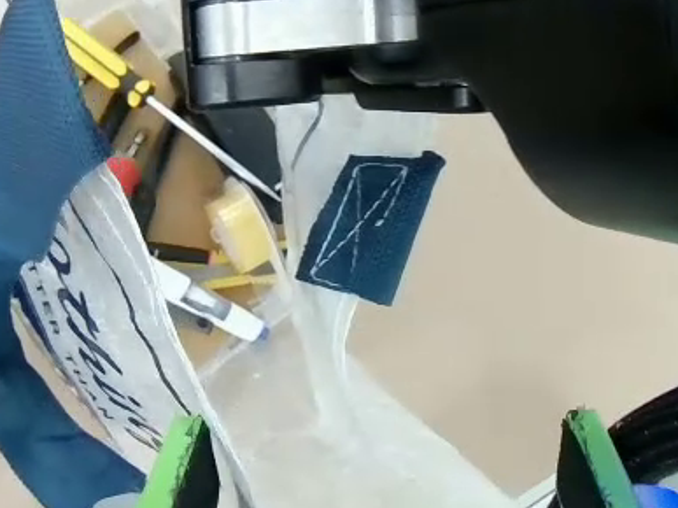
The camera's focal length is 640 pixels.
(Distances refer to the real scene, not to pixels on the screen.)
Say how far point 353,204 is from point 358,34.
0.073 metres

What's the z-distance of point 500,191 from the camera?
0.509 metres

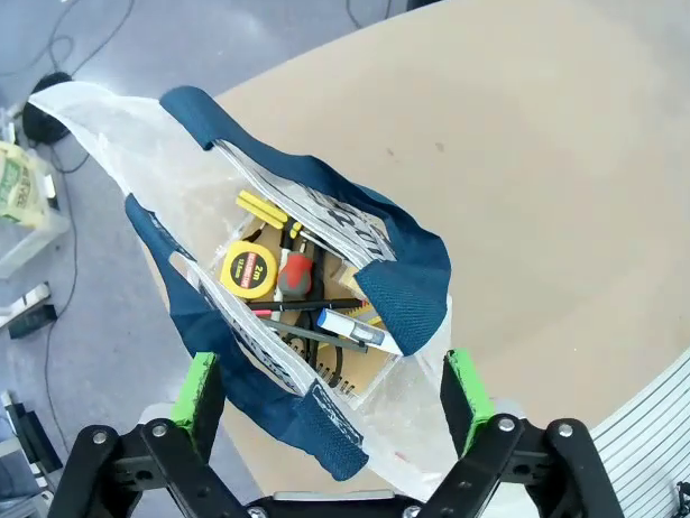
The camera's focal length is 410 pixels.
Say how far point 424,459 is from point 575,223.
0.336 metres

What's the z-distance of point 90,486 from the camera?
0.070 metres

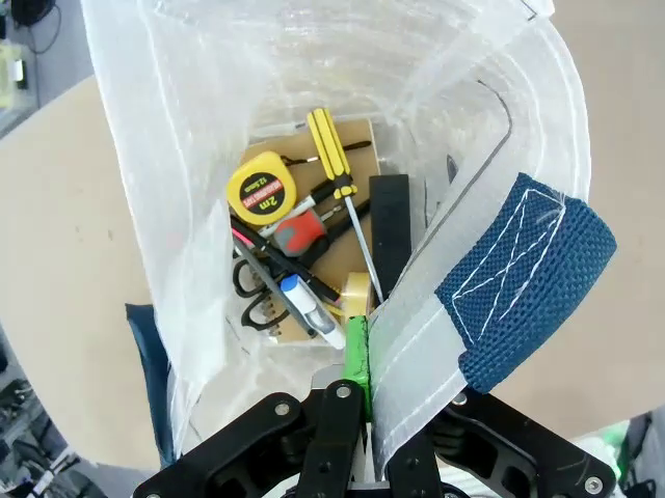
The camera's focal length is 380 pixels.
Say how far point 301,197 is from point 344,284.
0.088 metres

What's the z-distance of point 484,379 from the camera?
0.074 metres

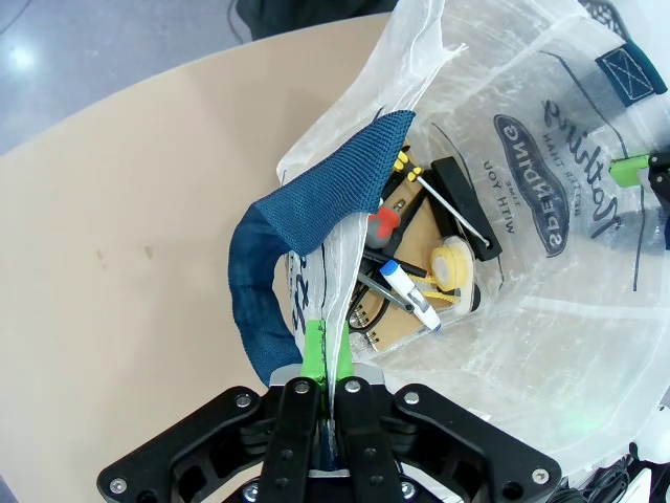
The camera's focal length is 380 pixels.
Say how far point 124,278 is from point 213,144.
0.173 metres

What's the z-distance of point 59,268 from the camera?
0.344 metres

